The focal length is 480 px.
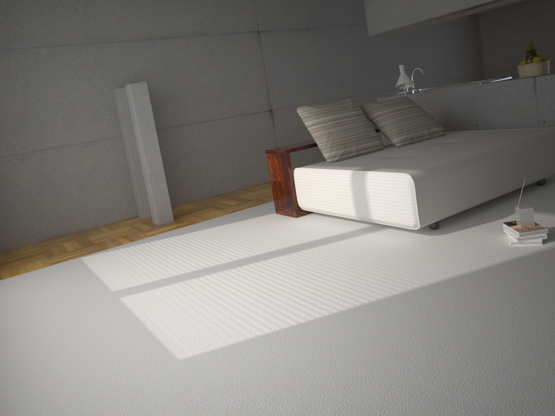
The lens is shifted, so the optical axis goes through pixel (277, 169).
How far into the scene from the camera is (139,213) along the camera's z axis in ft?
20.5

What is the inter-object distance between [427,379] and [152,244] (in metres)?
3.44

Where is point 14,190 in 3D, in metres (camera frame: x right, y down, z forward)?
(-3.12, 0.25, 5.69)

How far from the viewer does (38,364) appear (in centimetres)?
263

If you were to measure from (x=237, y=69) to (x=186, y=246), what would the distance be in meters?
3.47

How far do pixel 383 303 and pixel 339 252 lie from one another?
1.00 metres

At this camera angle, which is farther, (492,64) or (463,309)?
(492,64)

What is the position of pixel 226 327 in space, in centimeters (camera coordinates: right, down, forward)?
(-29, 89, 270)

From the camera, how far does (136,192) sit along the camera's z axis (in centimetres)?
615

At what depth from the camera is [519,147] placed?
14.0ft

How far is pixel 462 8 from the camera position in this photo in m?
5.96

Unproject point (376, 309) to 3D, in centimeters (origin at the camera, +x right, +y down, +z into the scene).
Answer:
(55, 77, 263)

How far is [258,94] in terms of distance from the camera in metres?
7.40

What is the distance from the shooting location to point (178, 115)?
6730mm

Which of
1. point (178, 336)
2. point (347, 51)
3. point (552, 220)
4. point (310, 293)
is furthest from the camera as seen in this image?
point (347, 51)

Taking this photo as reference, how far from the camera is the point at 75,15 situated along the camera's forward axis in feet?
19.6

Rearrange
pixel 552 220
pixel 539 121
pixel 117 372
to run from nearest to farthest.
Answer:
1. pixel 117 372
2. pixel 552 220
3. pixel 539 121

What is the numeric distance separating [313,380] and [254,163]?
5457mm

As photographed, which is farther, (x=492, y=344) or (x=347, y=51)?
(x=347, y=51)

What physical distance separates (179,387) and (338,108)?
3.49 meters

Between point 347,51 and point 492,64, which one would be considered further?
point 492,64

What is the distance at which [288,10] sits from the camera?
7.65m

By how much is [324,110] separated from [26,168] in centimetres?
363
